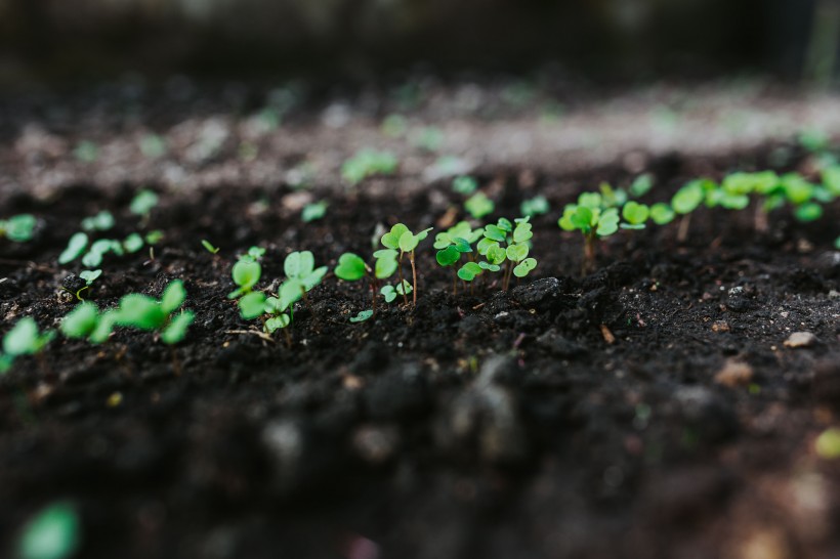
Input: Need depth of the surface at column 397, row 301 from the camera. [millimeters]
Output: ~299 mm
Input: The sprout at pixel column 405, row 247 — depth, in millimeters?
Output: ~268 mm
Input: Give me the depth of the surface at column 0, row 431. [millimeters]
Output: ~224 mm
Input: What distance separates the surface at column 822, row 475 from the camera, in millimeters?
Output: ~204 mm
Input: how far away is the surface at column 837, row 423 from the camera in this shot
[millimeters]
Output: ~221 mm
